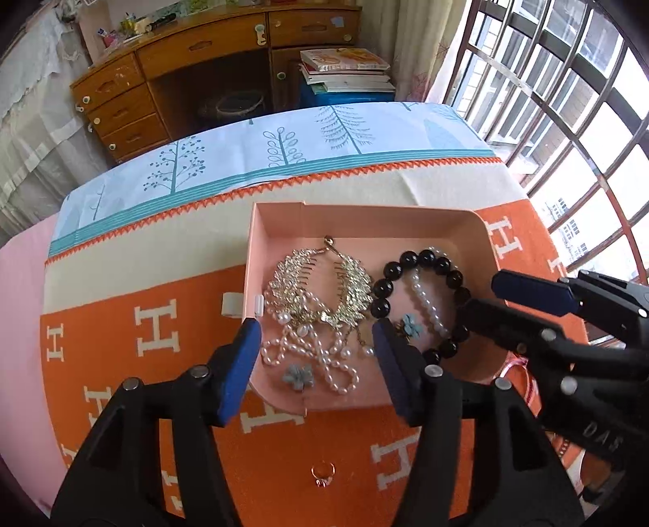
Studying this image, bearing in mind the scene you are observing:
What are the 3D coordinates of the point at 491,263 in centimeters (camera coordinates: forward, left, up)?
(15.5, -13.1, -0.7)

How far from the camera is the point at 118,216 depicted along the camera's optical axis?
0.709ft

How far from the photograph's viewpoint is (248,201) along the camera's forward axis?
22.2 centimetres

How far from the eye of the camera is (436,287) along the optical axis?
0.185 metres

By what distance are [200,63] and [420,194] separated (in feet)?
3.275

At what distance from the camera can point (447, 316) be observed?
0.571 feet

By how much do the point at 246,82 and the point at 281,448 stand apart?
1.282m

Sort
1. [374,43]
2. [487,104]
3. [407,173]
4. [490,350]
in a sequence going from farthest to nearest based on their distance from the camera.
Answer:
[487,104], [374,43], [407,173], [490,350]

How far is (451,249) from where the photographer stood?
20.0 centimetres

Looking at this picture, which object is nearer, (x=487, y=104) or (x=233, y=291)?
(x=233, y=291)

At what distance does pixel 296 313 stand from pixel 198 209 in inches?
5.52

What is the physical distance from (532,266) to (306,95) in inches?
32.45

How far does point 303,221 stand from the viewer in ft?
0.600

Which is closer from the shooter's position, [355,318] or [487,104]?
[355,318]

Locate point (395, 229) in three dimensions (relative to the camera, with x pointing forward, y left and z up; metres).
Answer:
(0.193, -0.062, 0.020)

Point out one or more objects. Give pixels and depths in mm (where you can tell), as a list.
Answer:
- pink tray (484, 241): 163 mm
- pearl strand (325, 357)
- black bead bracelet (422, 302)
- small ring (323, 473)
- gold leaf comb (325, 284): 187 mm
- orange blanket (134, 320): 169 mm

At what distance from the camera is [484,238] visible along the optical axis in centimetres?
16.3

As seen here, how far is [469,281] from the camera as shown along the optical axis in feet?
0.594
